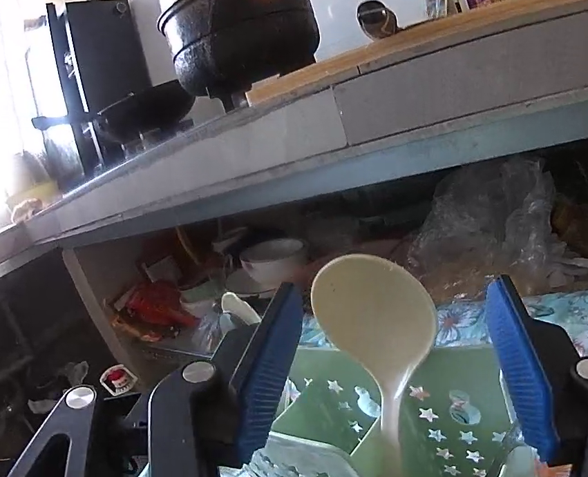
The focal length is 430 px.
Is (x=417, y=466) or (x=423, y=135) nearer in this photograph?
(x=417, y=466)

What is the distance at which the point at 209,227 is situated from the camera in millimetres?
1345

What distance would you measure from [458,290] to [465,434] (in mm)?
385

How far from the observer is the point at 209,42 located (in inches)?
23.51

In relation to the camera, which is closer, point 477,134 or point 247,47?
point 477,134

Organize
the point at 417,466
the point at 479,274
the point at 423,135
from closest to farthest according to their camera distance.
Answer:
the point at 417,466 < the point at 423,135 < the point at 479,274

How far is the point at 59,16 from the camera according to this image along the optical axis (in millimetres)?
1080

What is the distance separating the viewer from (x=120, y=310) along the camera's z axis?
1080mm

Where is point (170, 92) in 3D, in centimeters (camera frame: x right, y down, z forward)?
(-29.7, -32.1, 91.3)

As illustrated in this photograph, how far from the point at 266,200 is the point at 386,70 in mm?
244

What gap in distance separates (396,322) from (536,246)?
0.40 metres

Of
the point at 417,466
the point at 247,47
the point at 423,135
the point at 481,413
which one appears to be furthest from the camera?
the point at 247,47

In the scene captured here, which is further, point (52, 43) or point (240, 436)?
point (52, 43)

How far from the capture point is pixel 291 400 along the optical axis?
23.3 cm

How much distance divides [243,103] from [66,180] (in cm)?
92.0

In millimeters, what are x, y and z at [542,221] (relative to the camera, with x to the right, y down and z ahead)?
(310, -16, 470)

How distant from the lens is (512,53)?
10.19 inches

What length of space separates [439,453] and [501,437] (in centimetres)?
4.4

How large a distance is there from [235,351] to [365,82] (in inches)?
11.75

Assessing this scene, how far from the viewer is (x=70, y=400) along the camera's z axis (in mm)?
77

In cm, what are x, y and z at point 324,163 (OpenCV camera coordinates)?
(2.8, -7.1, 39.6)

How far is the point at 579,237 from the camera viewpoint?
1.784 feet

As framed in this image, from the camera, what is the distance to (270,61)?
636 mm
